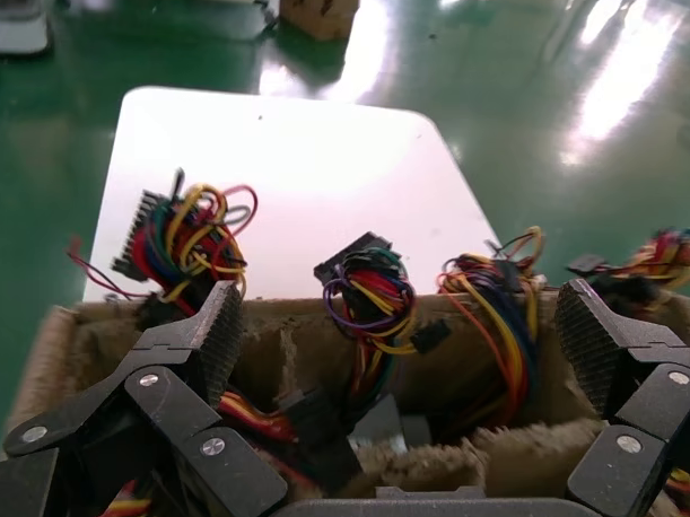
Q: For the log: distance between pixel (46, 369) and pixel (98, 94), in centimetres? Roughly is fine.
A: Close to 195 centimeters.
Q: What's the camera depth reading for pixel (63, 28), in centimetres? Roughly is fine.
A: I'd estimate 213 centimeters.
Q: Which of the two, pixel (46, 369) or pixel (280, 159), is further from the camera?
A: Probably pixel (280, 159).
